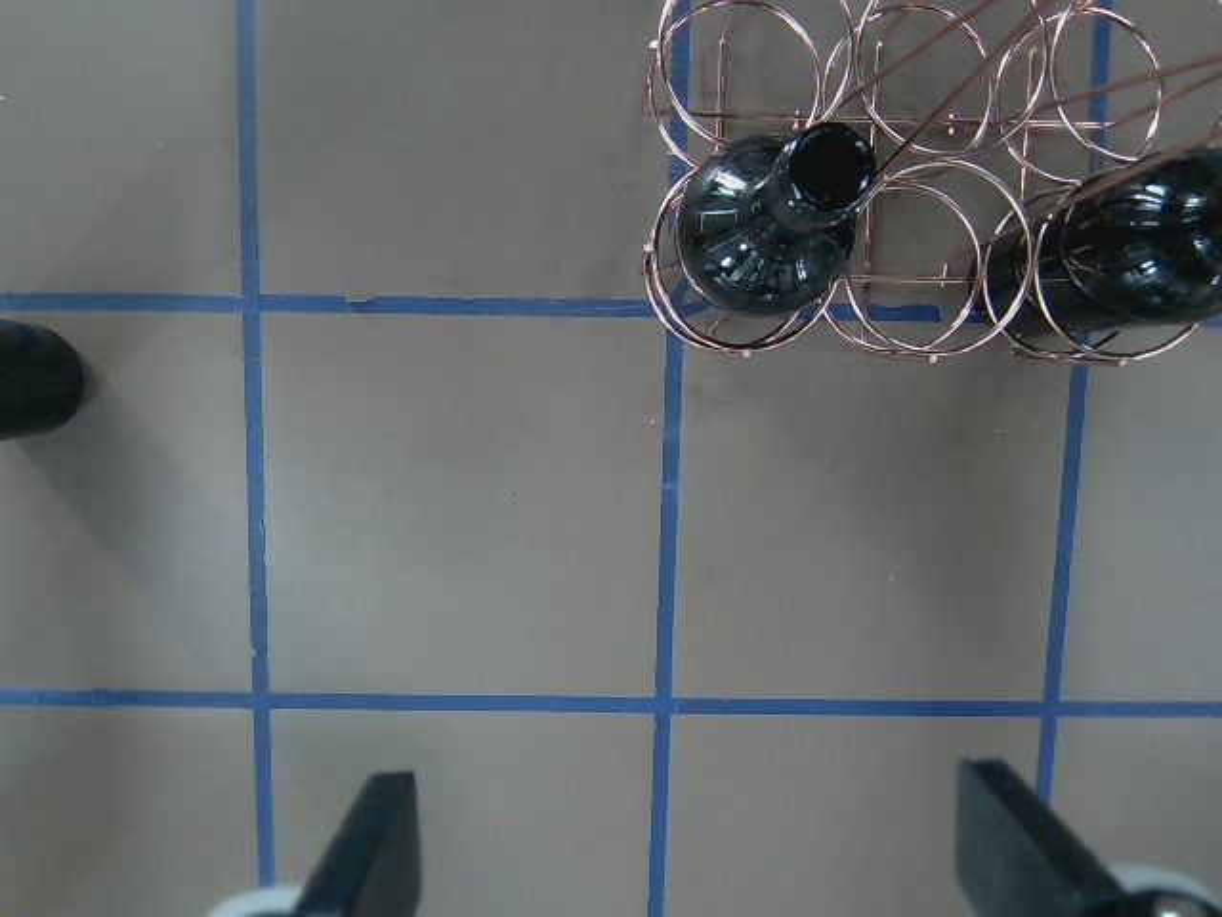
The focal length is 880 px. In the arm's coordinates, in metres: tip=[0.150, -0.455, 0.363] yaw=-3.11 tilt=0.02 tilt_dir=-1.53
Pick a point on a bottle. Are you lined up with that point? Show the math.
Bottle: at (749, 211)
Going straight down, the gripper lands at: (638, 512)
Offset right in the picture ≈ 0.038 m
Offset up in the picture ≈ 0.138 m
Picture right, in the arm's axes = (cos(yaw), sin(yaw)) = (cos(-3.11), sin(-3.11)) = (-1.000, -0.032)
Picture up, in the arm's axes = (-sin(yaw), cos(yaw)) = (0.032, -1.000)
Move = offset right · picture right + offset up · picture up = 0.038 · (-1.000, -0.032) + 0.138 · (0.032, -1.000) = (-0.034, -0.139) m
Goal = tip + move = (0.150, -0.455) + (-0.034, -0.139) = (0.116, -0.594) m
Distance to move = √((-0.034)² + (-0.139)²) = 0.143 m
Lined up (within 0.02 m)? 0.143 ≥ 0.02, so no
